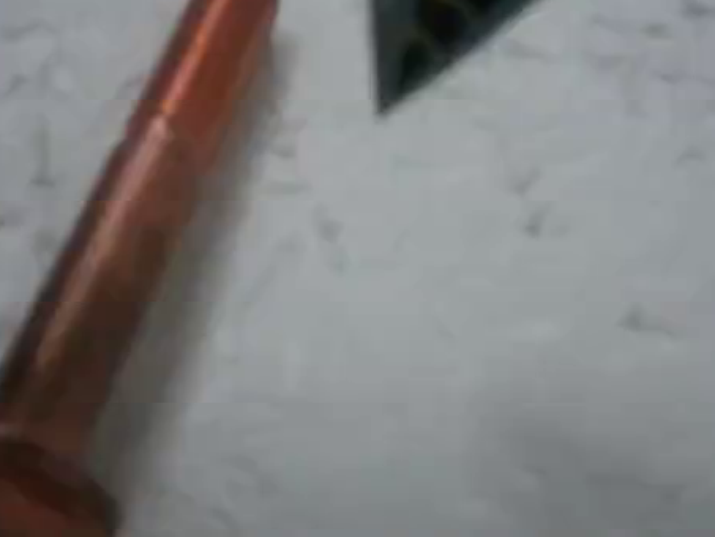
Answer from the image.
Query: how far away is point (198,272) from point (106,469)
[centimetres]
Result: 4.2cm
Query: If I'm looking through this camera, how far away is point (106,469) in centimetres?
Result: 13.8cm
Query: From where this photo was taken, how far away is point (198,272) in centimetres?
Result: 15.1cm
Query: Give the depth of point (218,198) relative to the camera. [centimetres]
Result: 15.0cm
